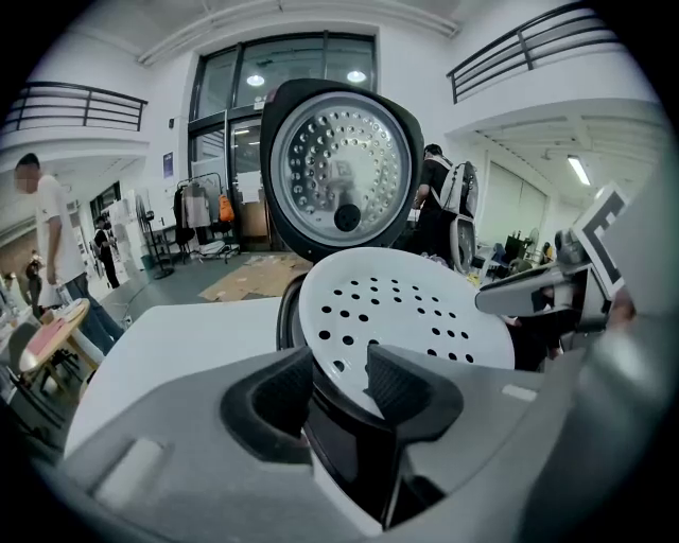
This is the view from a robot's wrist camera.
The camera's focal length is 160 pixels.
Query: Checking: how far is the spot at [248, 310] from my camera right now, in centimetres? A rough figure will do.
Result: 45 cm
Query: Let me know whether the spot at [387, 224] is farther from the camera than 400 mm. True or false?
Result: false
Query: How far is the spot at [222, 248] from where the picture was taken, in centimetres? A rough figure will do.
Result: 257 cm
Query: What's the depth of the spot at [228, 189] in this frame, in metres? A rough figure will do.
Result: 2.35 m
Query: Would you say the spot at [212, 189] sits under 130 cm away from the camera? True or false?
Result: false
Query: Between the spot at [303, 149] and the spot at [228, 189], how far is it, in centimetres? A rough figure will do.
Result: 314 cm
